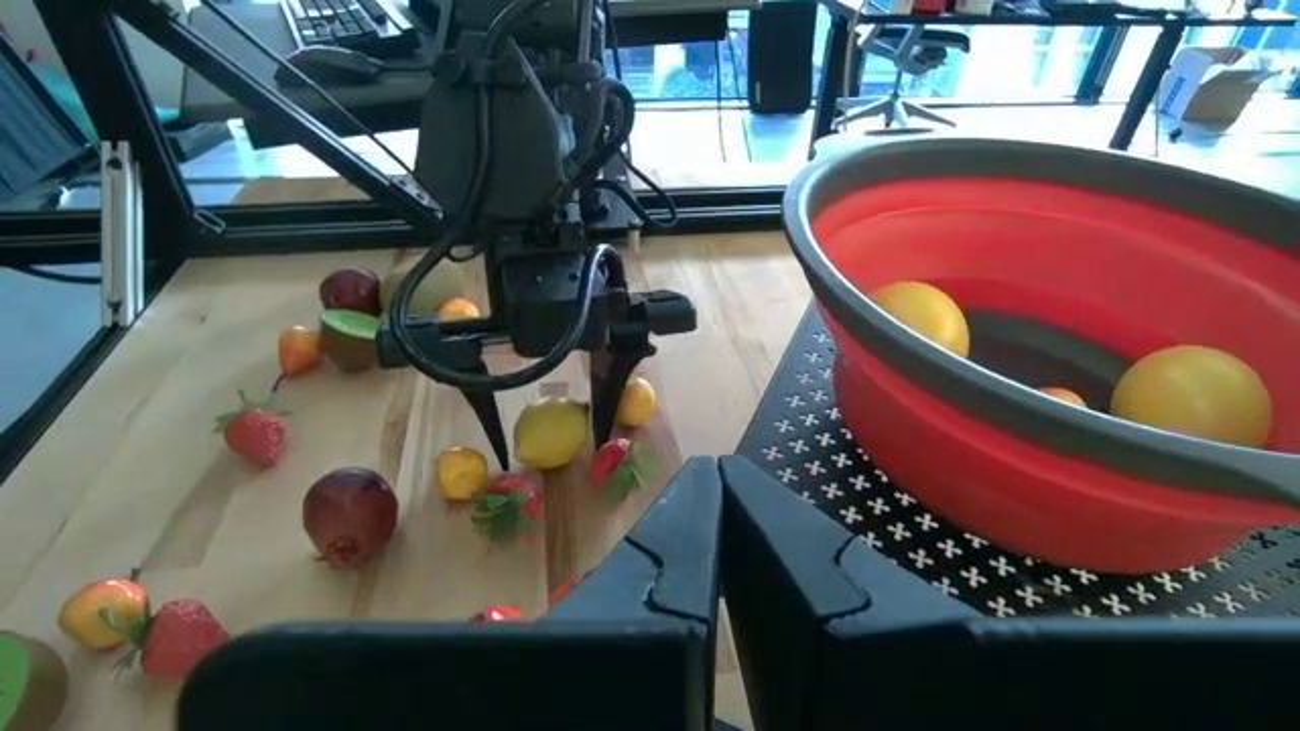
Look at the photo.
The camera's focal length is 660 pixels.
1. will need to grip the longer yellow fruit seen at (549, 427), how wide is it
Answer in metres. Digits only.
0.045
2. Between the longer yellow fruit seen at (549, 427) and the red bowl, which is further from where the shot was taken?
longer yellow fruit
